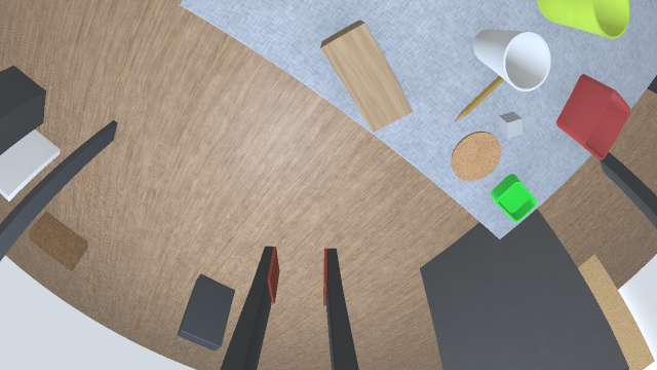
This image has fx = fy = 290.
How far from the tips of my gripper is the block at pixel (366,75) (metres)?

Distance is 0.234 m.

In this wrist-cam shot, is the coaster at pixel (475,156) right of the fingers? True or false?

true

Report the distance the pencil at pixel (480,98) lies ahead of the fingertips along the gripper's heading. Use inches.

10.9 in in the pointing direction.

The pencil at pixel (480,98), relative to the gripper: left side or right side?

Should be right.

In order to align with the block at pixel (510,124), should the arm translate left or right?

Should be right.

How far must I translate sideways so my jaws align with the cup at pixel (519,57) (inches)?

Just about 10.0 in to the right.

